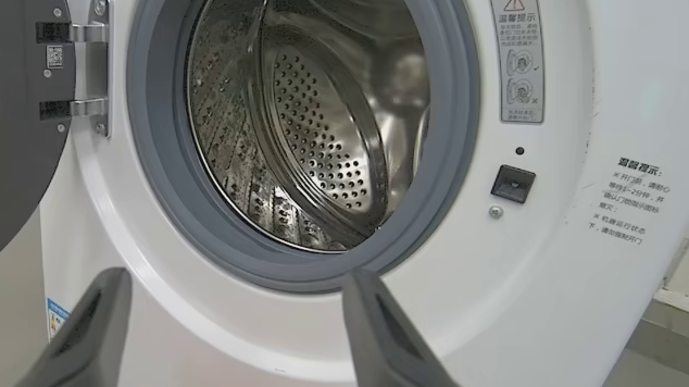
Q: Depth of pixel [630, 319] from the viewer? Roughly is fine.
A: 37 cm
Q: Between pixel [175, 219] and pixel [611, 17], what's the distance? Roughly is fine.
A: 40 cm
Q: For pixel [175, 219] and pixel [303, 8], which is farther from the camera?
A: Pixel [303, 8]
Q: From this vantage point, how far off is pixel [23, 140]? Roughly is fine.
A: 48 cm
